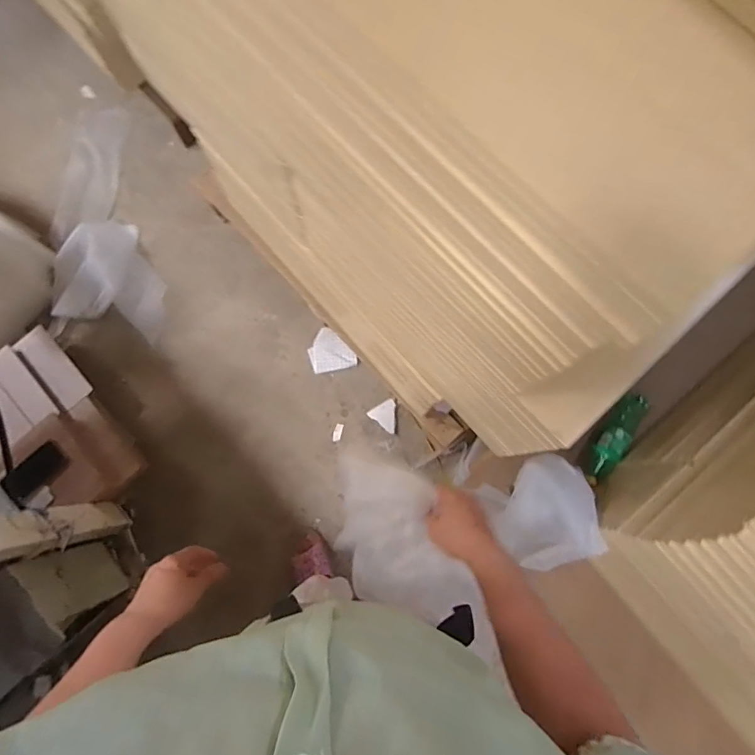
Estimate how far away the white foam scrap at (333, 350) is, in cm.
138.1
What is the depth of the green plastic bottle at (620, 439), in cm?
116.1
